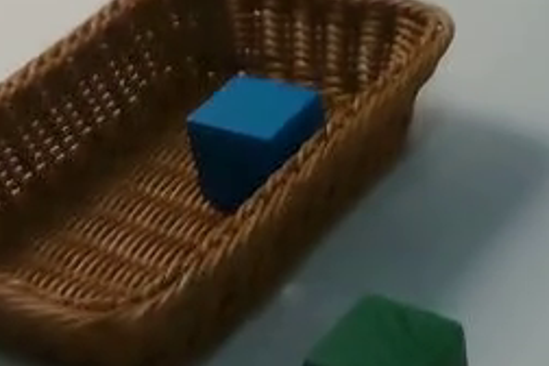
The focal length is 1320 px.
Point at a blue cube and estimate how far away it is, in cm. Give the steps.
Pixel: (253, 123)
Edges: (199, 177), (291, 85)
Size in the image = sqrt((291 - 199)^2 + (177 - 85)^2) = 130 px
True size ≈ 6.6 cm
Distance from the camera = focal length * true size / size in the image = 1320 * 6.6 / 130 = 67.0 cm
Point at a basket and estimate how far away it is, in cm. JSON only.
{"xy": [46, 221], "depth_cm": 69.6}
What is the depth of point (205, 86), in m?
0.785
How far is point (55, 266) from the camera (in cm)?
66.7
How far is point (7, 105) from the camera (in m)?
0.685
